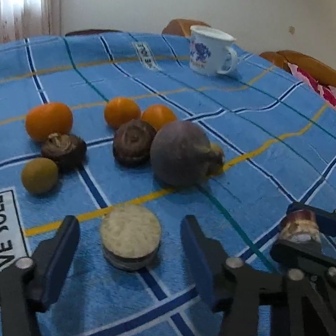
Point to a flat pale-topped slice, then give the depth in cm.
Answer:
[130, 235], 10.7 cm

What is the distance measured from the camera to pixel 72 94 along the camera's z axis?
0.884 feet

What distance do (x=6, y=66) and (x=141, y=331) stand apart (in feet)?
1.406

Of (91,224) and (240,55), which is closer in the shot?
(91,224)

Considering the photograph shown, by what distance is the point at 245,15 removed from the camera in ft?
6.585

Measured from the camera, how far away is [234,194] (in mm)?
181

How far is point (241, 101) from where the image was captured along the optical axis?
34.9 centimetres

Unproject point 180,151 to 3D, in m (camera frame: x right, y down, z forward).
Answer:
(0.008, -0.011, 0.149)

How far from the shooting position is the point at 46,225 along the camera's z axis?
0.125m

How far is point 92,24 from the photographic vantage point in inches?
76.68

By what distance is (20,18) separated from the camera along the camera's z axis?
3.809ft

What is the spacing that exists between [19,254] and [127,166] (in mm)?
110

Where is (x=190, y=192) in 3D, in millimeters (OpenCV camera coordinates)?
(18, 19, 174)

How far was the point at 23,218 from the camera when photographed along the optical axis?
4.86 inches

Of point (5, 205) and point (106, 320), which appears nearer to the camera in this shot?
point (106, 320)

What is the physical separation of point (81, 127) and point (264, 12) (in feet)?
9.347

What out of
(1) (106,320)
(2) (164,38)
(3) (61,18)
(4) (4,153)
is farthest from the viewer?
(3) (61,18)

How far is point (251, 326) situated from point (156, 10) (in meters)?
2.590
